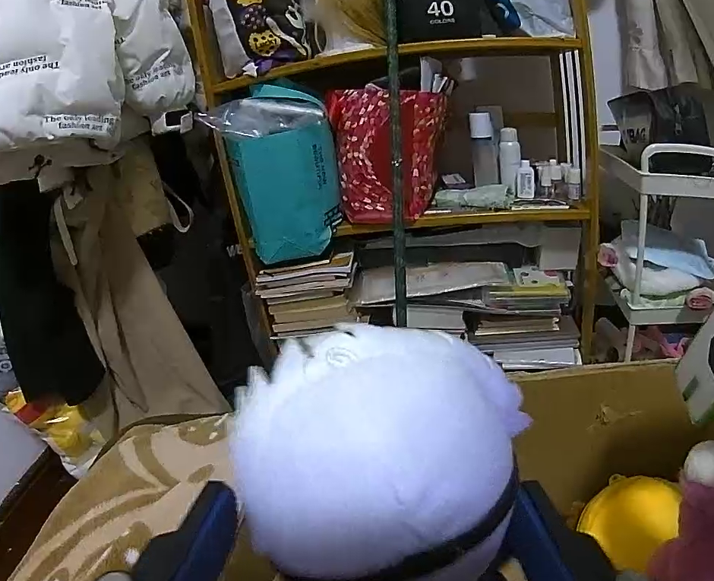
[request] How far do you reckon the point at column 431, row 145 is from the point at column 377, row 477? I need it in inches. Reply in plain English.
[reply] ~31.7 inches
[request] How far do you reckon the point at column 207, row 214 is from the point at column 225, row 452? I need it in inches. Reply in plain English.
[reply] ~28.9 inches
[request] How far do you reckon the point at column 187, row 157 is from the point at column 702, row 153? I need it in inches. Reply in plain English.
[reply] ~39.7 inches
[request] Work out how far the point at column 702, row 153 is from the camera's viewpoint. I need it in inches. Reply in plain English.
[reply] I'd estimate 22.2 inches.
